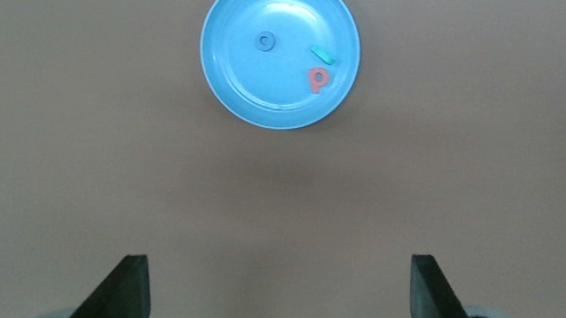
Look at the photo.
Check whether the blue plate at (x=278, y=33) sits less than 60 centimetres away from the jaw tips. Yes
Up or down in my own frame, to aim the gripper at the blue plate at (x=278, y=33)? Up
